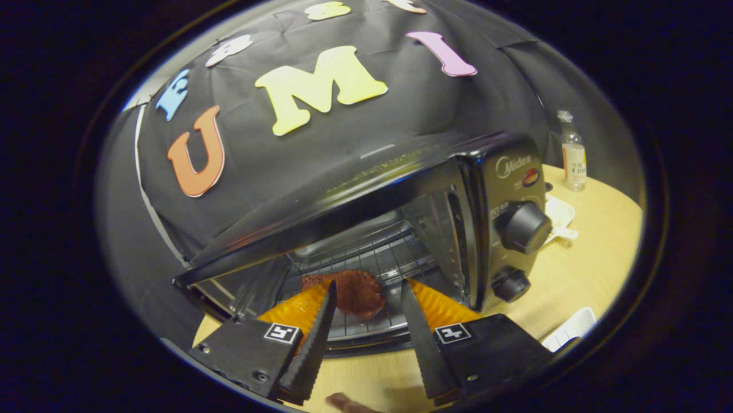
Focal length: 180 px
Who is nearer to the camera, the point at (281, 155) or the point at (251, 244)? The point at (251, 244)
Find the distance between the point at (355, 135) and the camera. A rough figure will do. 0.46 m
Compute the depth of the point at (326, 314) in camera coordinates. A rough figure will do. 0.10 m
